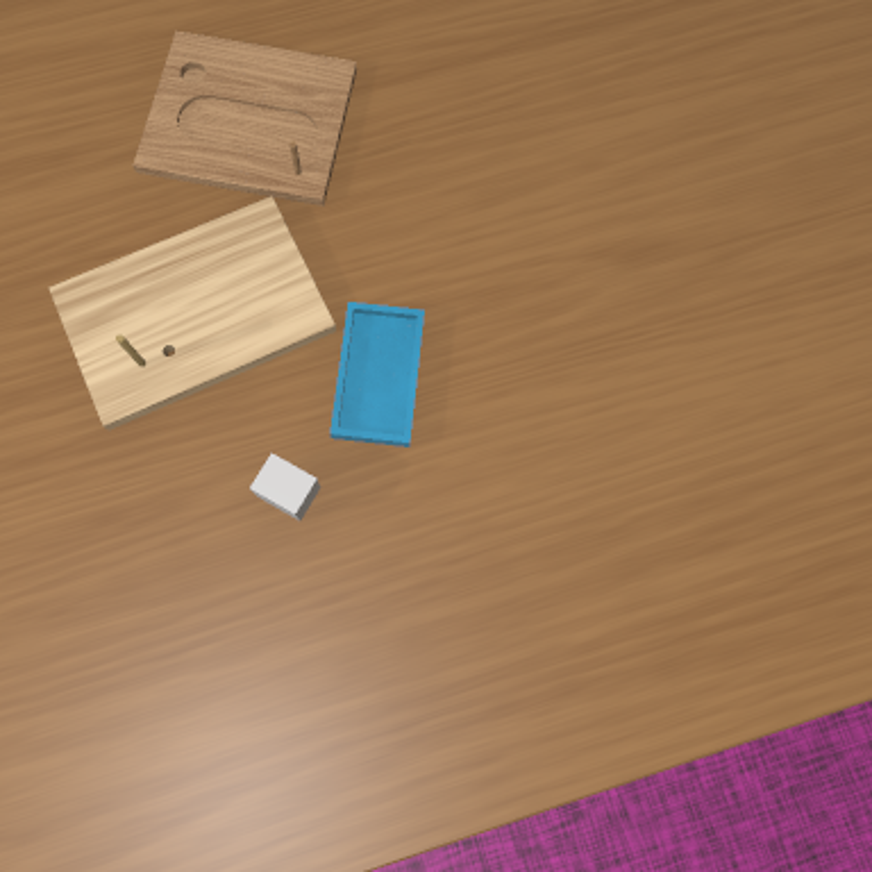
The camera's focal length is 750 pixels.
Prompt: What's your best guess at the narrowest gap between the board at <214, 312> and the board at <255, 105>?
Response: 0.6 centimetres

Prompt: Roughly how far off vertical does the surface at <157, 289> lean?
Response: 90°

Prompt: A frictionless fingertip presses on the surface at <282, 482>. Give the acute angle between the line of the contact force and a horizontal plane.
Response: 90°

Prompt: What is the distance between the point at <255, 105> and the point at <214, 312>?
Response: 19.0 centimetres

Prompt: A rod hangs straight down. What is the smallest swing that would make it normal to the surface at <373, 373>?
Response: 0°

